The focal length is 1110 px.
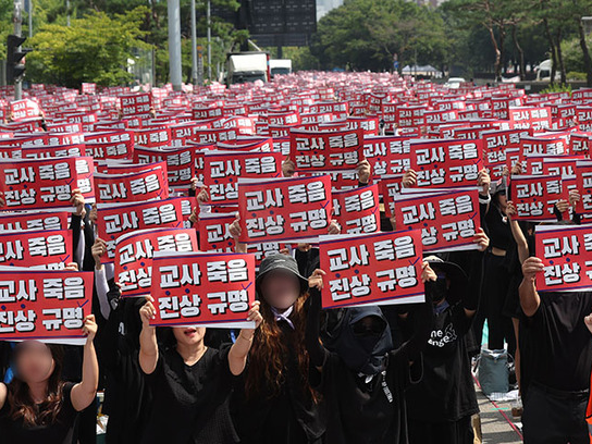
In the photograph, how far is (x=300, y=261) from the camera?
7970 millimetres

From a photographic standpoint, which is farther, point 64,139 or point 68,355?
point 64,139

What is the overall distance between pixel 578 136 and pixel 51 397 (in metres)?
8.14

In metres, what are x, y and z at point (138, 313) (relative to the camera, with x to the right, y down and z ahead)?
(-0.85, 0.50, 6.05)

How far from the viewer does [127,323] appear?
603cm

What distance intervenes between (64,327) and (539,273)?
2.53 metres

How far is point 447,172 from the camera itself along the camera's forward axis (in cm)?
952

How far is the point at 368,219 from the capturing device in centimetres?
740

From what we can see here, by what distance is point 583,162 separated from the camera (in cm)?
835

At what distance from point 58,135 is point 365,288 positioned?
24.3ft

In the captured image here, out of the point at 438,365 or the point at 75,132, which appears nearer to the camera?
the point at 438,365

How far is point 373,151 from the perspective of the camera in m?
11.8

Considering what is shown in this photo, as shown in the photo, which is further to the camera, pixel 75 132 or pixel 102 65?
pixel 102 65

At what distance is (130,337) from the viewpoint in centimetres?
595

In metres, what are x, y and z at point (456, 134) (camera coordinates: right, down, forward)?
(1.82, -0.99, 12.61)

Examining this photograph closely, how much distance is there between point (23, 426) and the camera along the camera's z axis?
17.4 feet

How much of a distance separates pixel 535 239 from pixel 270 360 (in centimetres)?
164

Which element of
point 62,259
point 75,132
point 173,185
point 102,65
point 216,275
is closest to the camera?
point 216,275

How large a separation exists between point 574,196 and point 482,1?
66.5m

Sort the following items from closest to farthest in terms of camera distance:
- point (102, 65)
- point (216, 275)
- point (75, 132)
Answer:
point (216, 275) < point (75, 132) < point (102, 65)

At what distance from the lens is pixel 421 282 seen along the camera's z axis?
18.8 ft

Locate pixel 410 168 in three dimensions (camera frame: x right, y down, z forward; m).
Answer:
(0.99, -0.46, 9.60)

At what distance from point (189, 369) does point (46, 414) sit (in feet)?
2.33
